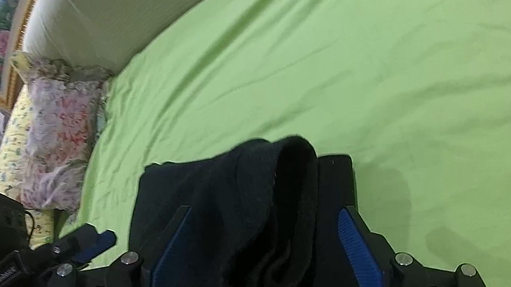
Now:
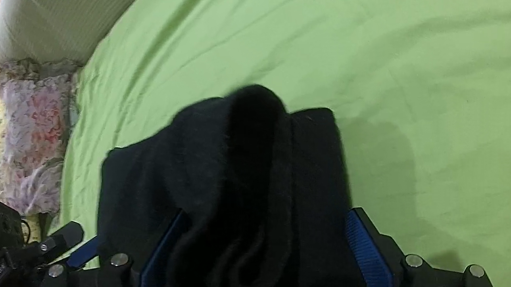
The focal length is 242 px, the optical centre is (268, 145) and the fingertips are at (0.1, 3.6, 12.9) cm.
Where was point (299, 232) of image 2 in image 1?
[319, 249]
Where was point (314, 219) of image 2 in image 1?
[330, 239]
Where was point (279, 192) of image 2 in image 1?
[305, 217]
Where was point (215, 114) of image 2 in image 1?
[266, 156]
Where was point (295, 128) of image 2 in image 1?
[321, 169]
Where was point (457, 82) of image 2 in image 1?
[452, 139]
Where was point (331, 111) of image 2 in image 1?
[350, 157]
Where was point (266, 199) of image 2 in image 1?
[298, 223]
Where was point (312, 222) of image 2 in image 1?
[329, 242]
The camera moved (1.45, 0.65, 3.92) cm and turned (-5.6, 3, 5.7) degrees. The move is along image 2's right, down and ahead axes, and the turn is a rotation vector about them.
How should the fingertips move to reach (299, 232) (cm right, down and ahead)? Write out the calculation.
In image 1: (319, 249)
Lens distortion: too large to triangulate
Estimated depth ≈ 11.6 cm
Right of the camera ≈ 1.6 cm
Down from the camera ≈ 4.4 cm
Offset = (right, down, depth) - fingertips = (1.6, 4.4, 11.6) - (0.1, 3.6, 12.9) = (1.5, 0.8, -1.3) cm
Would closing now pinch that exact spot? yes
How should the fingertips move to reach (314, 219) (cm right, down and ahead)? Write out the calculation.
In image 1: (330, 239)
Lens distortion: too large to triangulate
Estimated depth ≈ 11.9 cm
Right of the camera ≈ 2.4 cm
Down from the camera ≈ 3.8 cm
Offset = (right, down, depth) - fingertips = (2.4, 3.8, 11.9) - (0.1, 3.6, 12.9) = (2.3, 0.2, -1.0) cm
Would closing now pinch that exact spot? maybe
